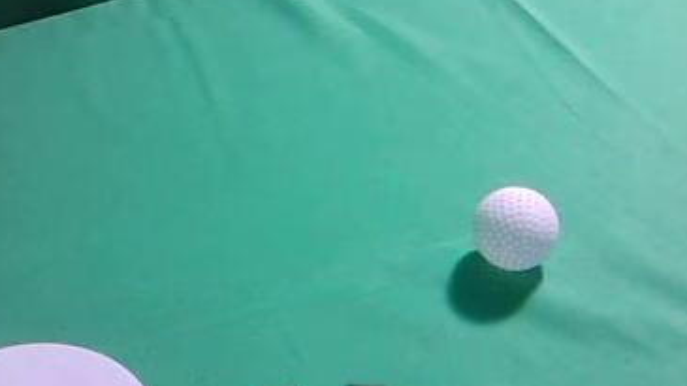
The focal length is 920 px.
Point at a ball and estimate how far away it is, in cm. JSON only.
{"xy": [516, 219], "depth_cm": 42.4}
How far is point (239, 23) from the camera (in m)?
0.66
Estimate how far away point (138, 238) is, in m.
0.50
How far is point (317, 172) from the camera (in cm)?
52.5
